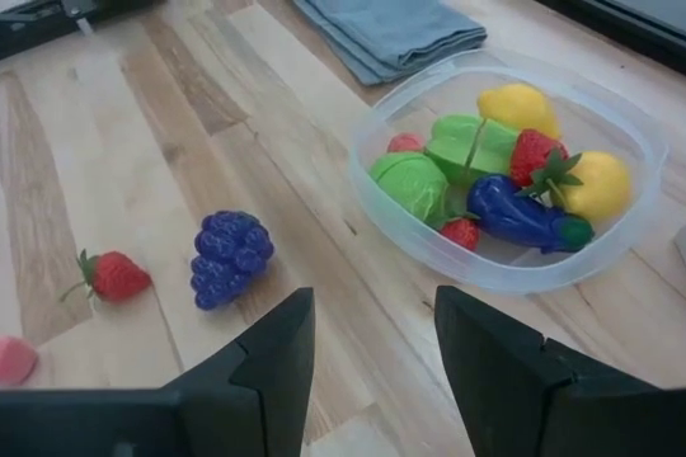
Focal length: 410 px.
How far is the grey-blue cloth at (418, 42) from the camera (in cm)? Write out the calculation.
Physical span ≈ 14.9 cm
Endpoints: (328, 42), (480, 42)
Span in pixels = 480 − 328 = 152 px
Depth = focal length × physical span / span in pixels = 410 × 14.9 / 152 = 40.2 cm
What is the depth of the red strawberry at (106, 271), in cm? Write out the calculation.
Physical span ≈ 3.1 cm
Endpoints: (105, 300), (107, 253)
Span in pixels = √((107 − 105)² + (300 − 253)²) = 47 px
Depth = focal length × physical span / span in pixels = 410 × 3.1 / 47 = 27.0 cm
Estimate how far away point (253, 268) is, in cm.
25.2
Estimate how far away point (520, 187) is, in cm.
24.7
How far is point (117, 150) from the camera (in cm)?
37.1
